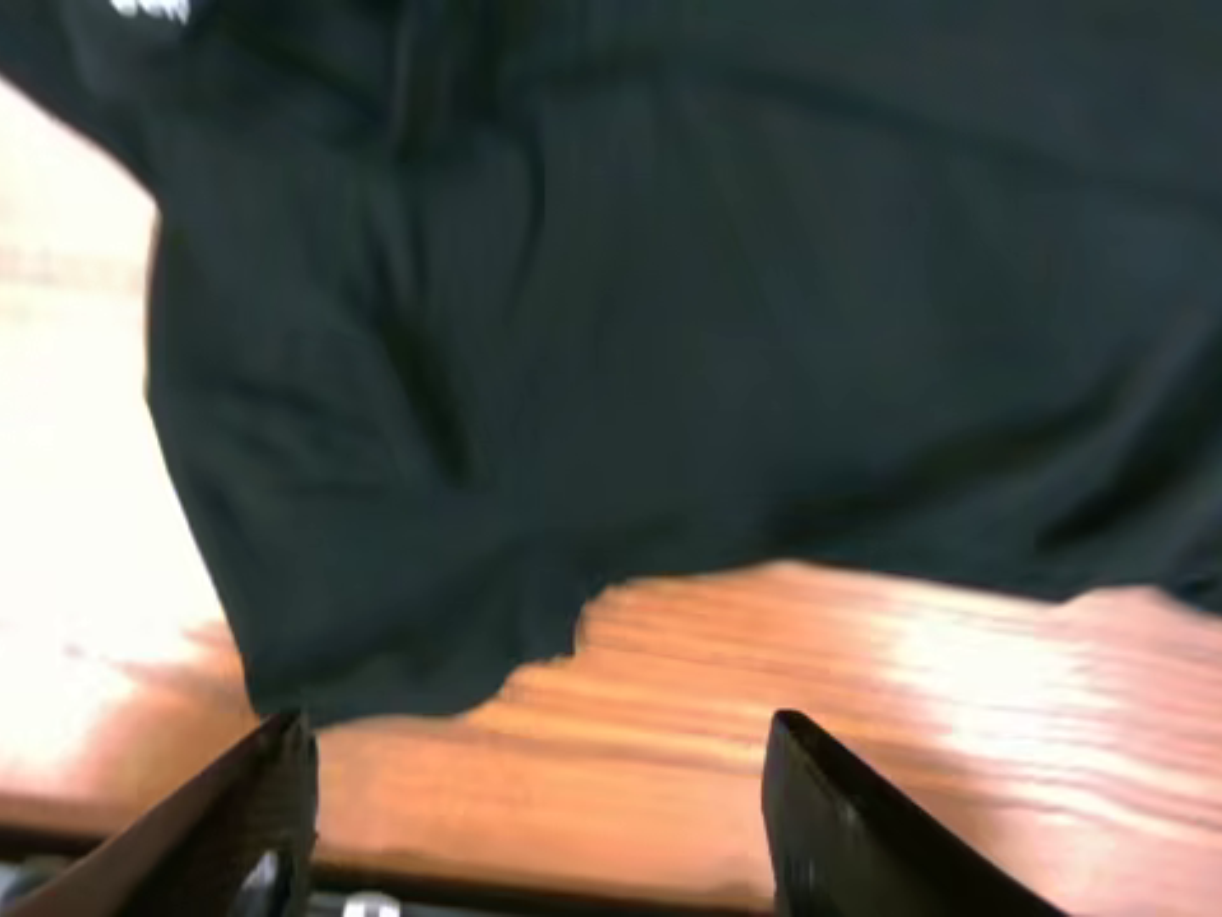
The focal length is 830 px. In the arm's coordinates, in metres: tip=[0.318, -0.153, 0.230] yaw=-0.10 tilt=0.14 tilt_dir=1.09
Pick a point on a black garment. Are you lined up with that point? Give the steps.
Black garment: pixel (665, 284)
Spot straight below the gripper: (512, 351)
Error right in the image ≈ 0.059 m
Error up in the image ≈ 0.026 m
Image right, in the arm's axes = (cos(yaw), sin(yaw)) = (cos(-0.10), sin(-0.10)) = (0.995, -0.100)
Image up, in the arm's axes = (-sin(yaw), cos(yaw)) = (0.100, 0.995)
Move = error right × image right + error up × image up = 0.059 × (0.995, -0.100) + 0.026 × (0.100, 0.995) = (0.061, 0.020) m
New position = tip + move = (0.318, -0.153) + (0.061, 0.020) = (0.379, -0.133) m
Length of the move = √(0.061² + 0.020²) = 0.064 m
Lined up (within 0.02 m)? 0.064 ≥ 0.02, so no
